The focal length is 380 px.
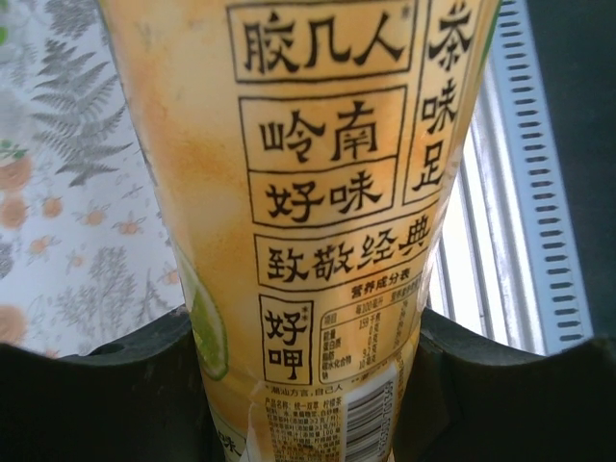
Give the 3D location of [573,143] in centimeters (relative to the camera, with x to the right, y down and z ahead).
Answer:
(24.0, -7.9, 33.3)

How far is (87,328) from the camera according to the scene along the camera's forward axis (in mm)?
335

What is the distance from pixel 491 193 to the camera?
13.04 inches

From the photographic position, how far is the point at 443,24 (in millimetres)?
47

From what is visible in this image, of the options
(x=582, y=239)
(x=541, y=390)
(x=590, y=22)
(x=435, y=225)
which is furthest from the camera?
(x=590, y=22)

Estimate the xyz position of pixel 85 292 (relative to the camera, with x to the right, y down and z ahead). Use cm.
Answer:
(-19.9, 5.5, 34.0)

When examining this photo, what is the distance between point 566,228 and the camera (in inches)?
12.76

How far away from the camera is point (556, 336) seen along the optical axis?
0.314m

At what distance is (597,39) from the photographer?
1.129 ft

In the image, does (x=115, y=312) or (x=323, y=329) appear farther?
(x=115, y=312)

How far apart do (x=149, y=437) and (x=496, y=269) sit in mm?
321

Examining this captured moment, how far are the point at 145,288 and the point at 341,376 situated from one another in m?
0.304

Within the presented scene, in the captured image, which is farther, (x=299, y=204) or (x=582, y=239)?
(x=582, y=239)

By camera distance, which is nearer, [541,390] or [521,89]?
[541,390]

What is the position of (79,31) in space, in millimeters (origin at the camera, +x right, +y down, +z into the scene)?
(-225, -201, 374)

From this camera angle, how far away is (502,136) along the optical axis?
337 mm

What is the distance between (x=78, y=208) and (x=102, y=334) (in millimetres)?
119

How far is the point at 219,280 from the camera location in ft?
0.206

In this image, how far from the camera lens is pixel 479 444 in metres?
0.062

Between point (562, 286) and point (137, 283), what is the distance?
371 millimetres

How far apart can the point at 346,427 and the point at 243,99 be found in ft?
0.230

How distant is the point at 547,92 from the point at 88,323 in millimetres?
466

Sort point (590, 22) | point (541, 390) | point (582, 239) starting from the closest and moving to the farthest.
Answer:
point (541, 390) → point (582, 239) → point (590, 22)
